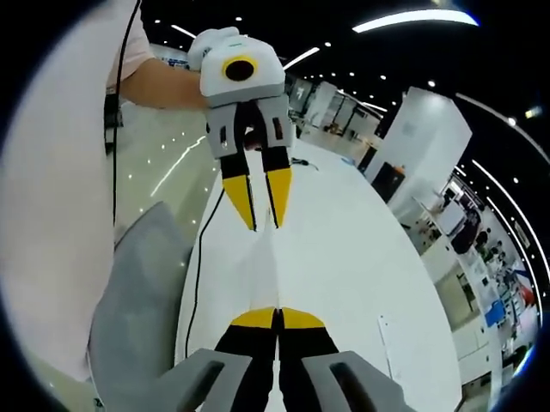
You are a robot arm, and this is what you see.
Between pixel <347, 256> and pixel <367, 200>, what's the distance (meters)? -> 0.65 m
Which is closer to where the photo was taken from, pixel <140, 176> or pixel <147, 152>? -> pixel <140, 176>
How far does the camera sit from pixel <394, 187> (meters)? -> 2.26 m
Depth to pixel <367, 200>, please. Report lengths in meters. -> 1.11 m
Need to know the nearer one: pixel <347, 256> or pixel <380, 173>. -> pixel <347, 256>
